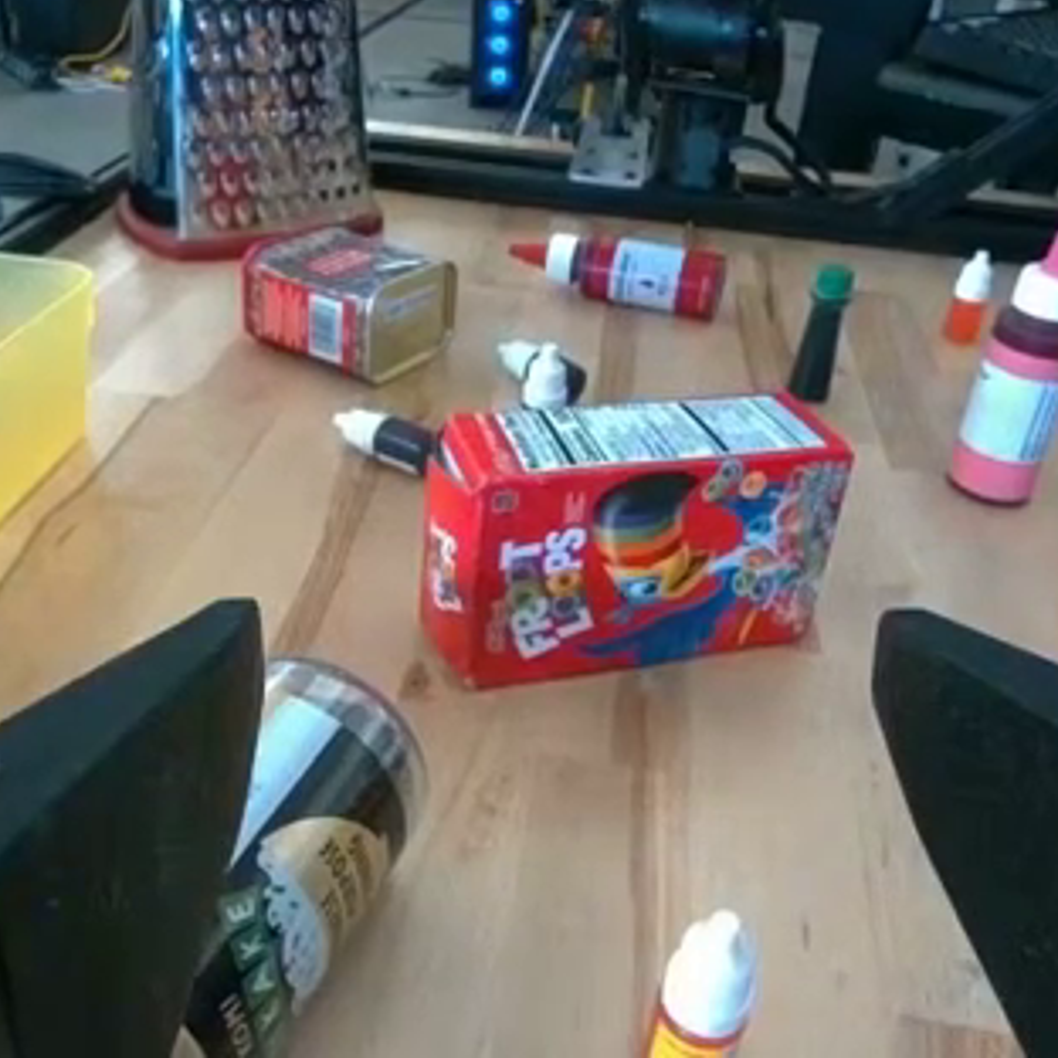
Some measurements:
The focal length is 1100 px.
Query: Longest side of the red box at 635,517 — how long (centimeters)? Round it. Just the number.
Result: 12
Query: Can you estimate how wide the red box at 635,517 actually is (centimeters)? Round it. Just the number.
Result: 7
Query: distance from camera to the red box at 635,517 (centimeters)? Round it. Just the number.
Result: 30
